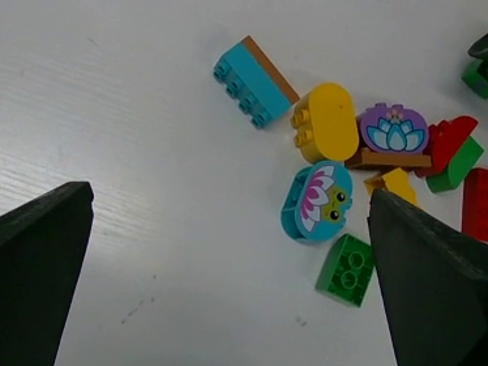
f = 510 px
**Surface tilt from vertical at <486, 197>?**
83°

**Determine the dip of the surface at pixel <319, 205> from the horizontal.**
1°

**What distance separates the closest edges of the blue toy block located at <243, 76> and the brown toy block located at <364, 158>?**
6.4 centimeters

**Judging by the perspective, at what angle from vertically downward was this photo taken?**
17°

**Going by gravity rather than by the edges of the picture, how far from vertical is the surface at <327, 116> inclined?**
89°

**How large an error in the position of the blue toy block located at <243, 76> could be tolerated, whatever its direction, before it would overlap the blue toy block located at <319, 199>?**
4.2 centimeters

